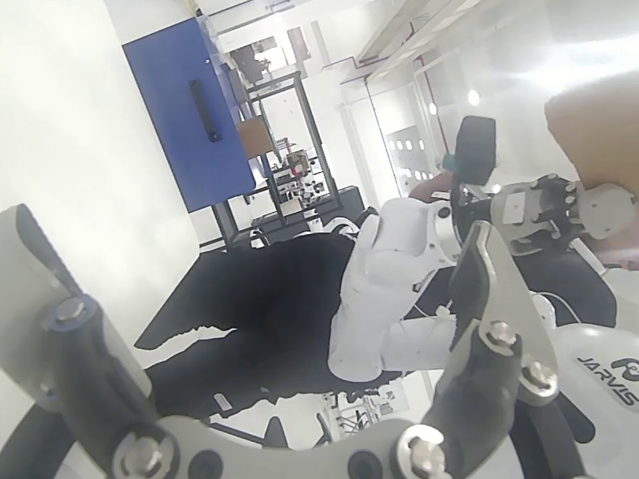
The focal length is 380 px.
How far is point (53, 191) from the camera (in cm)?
39.4
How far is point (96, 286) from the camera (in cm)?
41.0
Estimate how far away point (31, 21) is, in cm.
45.1
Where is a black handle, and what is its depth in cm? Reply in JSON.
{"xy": [195, 86], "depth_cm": 81.2}
